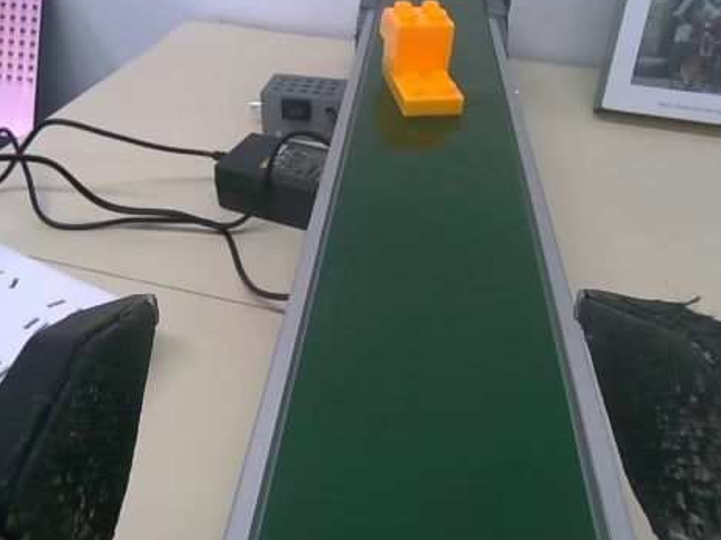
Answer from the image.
Give a pixel on a small grey box, and its distance along the optical axis in cm.
Answer:
(299,105), 43.8 cm
please estimate depth for pixel (223,168)
Answer:
Roughly 36.3 cm
